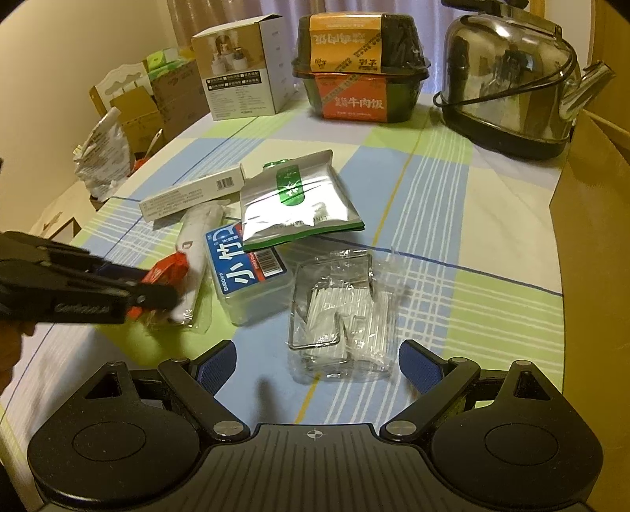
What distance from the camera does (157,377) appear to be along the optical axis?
79 millimetres

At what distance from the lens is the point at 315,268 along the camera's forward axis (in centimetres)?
21.0

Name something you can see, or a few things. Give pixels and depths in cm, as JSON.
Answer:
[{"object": "red packet", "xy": [165, 271], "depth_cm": 20.5}, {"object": "white product box", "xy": [244, 66], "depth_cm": 39.7}, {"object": "orange-and-black food tub", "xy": [358, 66], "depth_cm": 32.0}, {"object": "bag", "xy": [106, 154], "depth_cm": 85.4}, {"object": "steel kettle", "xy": [512, 75], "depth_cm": 24.7}, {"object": "checked tablecloth", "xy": [452, 205], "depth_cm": 27.2}]

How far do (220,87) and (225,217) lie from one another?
0.316 m

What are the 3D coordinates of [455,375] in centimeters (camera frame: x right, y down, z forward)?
(4.3, 3.1, 7.9)

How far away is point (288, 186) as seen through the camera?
21.2 centimetres

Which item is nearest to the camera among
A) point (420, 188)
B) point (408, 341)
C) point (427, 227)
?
point (408, 341)

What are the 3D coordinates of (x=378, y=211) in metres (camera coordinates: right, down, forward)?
(0.062, -0.059, 0.276)

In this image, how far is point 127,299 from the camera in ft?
0.479

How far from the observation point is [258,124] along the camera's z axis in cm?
45.2

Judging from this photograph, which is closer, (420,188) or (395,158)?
(420,188)

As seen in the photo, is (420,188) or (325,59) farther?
(325,59)

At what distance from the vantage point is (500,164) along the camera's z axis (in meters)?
0.313

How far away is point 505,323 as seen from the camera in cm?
18.6

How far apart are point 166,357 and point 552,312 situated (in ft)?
1.025

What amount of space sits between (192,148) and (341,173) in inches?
10.86

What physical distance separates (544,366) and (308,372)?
17.3cm

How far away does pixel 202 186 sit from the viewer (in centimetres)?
29.6
